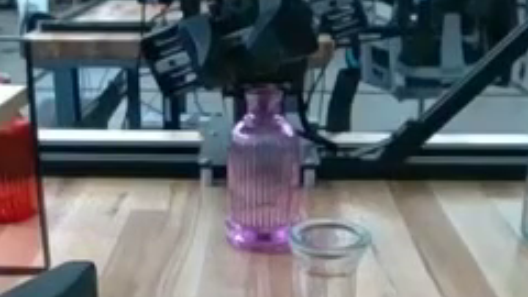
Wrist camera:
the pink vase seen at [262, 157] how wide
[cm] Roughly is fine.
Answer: 6cm.
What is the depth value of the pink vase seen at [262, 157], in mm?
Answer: 580mm.
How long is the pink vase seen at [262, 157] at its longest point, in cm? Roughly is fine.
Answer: 13cm.
